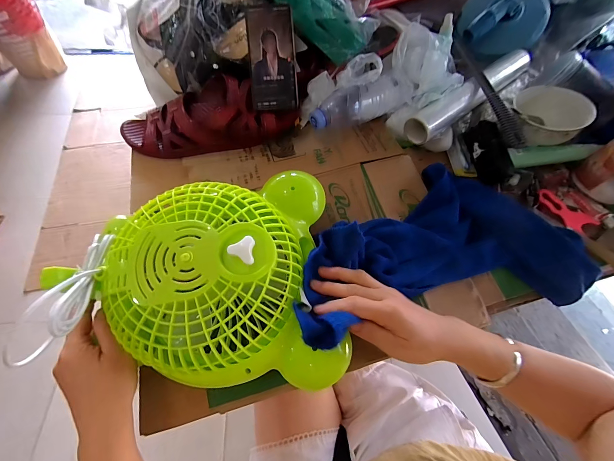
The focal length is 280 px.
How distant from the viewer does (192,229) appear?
0.859ft

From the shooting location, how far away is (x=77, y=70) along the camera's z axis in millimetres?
1695

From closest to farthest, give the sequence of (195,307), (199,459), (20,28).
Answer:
(195,307)
(199,459)
(20,28)

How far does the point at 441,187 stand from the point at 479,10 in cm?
39.9

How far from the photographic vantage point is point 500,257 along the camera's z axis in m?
0.394

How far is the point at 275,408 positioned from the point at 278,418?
15 millimetres

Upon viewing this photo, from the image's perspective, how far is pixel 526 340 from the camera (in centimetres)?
111.9

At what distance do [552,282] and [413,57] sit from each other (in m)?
0.399

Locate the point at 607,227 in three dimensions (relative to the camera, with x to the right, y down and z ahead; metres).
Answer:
(0.440, -0.005, 0.407)

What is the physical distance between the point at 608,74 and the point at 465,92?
25.7 centimetres

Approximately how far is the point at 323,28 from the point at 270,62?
10.9 centimetres

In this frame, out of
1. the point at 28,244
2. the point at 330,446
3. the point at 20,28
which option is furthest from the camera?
the point at 20,28

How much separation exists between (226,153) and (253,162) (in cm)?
5.6

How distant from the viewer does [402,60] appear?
1.528ft

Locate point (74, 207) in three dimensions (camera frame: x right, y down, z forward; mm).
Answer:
(-1065, -105, 1276)

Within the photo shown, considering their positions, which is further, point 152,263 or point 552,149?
point 552,149

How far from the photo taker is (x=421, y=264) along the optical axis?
1.217 feet

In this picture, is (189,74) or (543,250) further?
(189,74)

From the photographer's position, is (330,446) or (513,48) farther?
(513,48)

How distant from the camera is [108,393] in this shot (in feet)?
0.878

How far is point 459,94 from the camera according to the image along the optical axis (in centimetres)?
47.4

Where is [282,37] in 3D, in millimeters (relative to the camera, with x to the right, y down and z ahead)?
(-39, -308, 446)

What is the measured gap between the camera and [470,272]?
0.386 m
